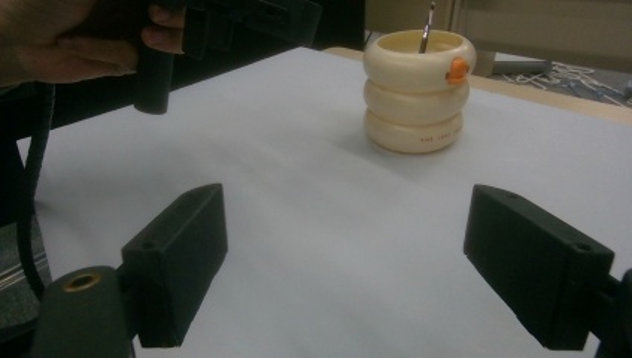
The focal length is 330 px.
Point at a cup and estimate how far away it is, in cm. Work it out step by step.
Position in the image: (415, 85)
Edges: (364, 91), (468, 91)
Span in pixels = 468 − 364 = 104 px
Actual span ≈ 9.7 cm
Distance from the camera = focal length × actual span ÷ span in pixels = 330 × 9.7 ÷ 104 = 30.8 cm
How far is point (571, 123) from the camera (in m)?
0.353
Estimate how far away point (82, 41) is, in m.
0.209
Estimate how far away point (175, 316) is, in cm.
7.0
